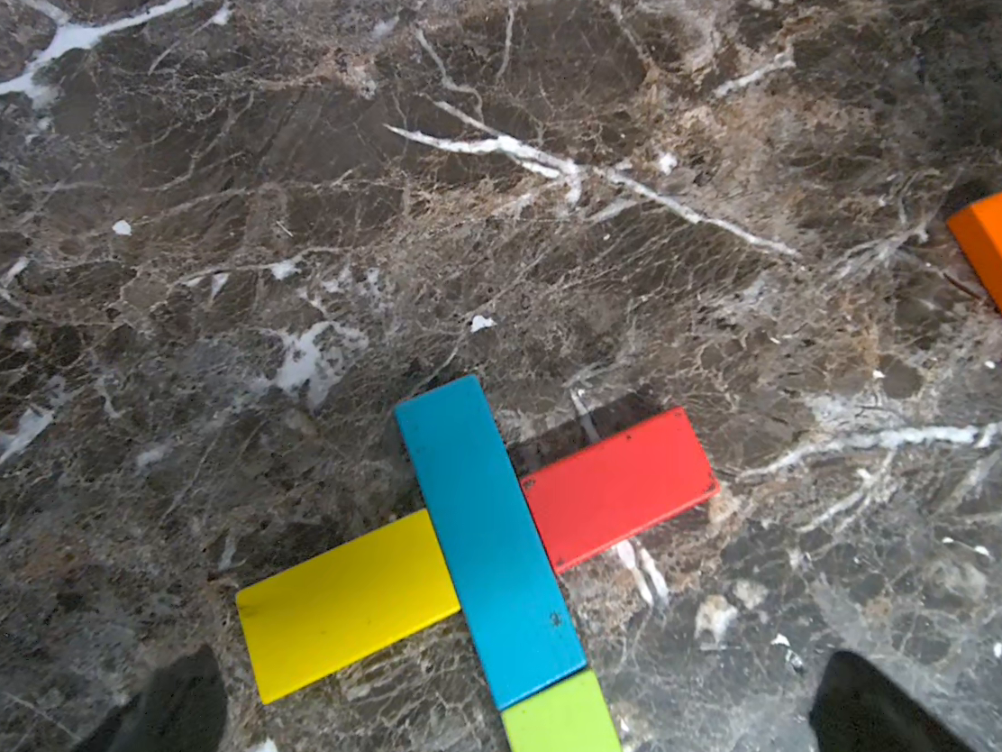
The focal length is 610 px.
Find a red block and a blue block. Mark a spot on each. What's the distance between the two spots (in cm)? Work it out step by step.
Red block: at (639, 478), depth ≈ 19.5 cm
Blue block: at (488, 538), depth ≈ 18.6 cm
Offset across the image ≈ 5.0 cm
Depth offset = 19.5 - 18.6 = 0.9 cm
Distance = √(offset across the image² + depth offset²) = √(5.0² + 0.9²) = 5.1 cm
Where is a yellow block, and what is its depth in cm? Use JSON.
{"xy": [356, 598], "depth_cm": 17.9}
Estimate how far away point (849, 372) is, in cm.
22.7
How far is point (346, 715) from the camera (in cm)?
18.3
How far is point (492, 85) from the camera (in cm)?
25.3
